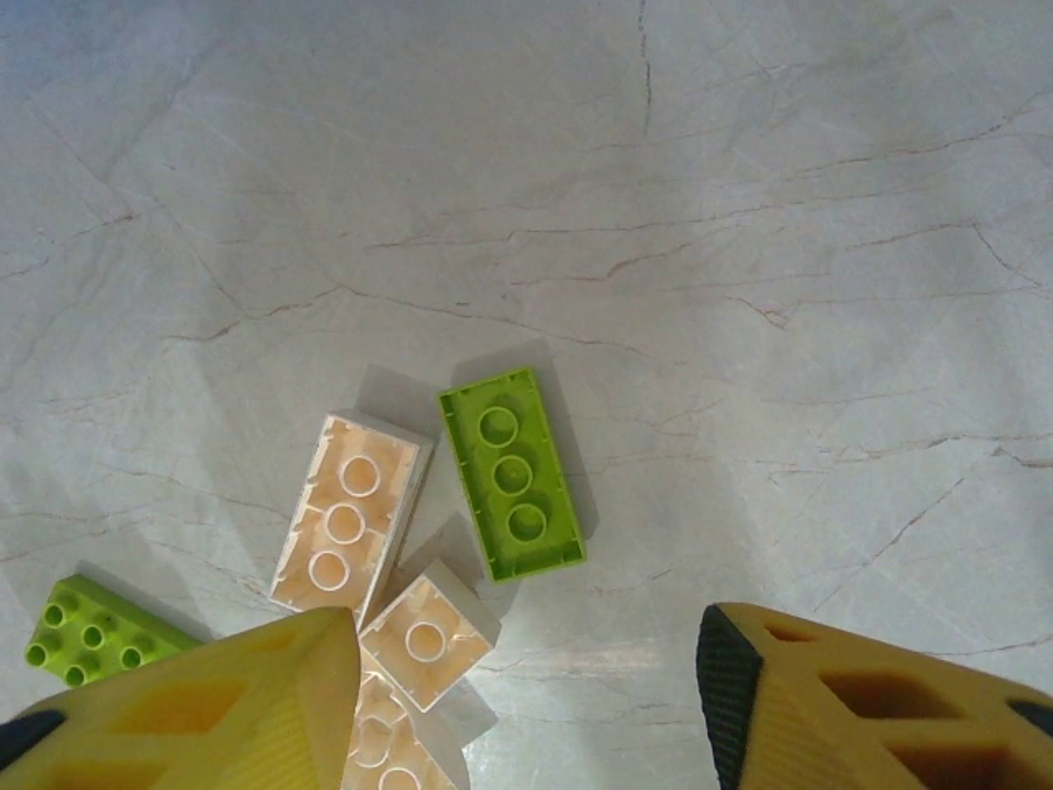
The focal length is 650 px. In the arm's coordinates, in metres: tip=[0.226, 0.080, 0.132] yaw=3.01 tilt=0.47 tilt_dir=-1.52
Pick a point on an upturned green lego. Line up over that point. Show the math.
Upturned green lego: pixel (512, 471)
Spot straight below the gripper: (560, 508)
Error right in the picture: about -0.015 m
Error up in the picture: about 0.012 m
Picture right, in the arm's axes = (cos(yaw), sin(yaw)) = (cos(3.01), sin(3.01)) = (-0.991, 0.131)
Picture up, in the arm's axes = (-sin(yaw), cos(yaw)) = (-0.131, -0.991)
Move = error right * picture right + error up * picture up = -0.015 * (-0.991, 0.131) + 0.012 * (-0.131, -0.991) = (0.013, -0.014) m
New position = tip + move = (0.226, 0.080) + (0.013, -0.014) = (0.239, 0.066) m
Length of the move = sqrt(0.013^2 + (-0.014)^2) = 0.019 m
Lined up already (within 0.02 m)? 0.019 < 0.02, so yes
